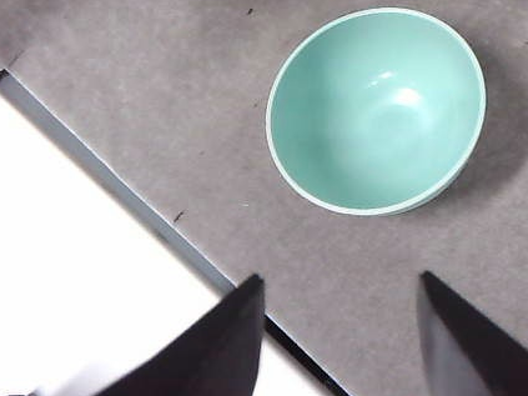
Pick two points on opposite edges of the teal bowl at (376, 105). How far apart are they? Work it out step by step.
Real size ≈ 12.2 cm
Opposite edges: (267, 111), (484, 111)
Apparent size = 484 − 267 = 217 px
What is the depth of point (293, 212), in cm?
35.6
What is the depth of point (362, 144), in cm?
35.4
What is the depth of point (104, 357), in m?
0.36
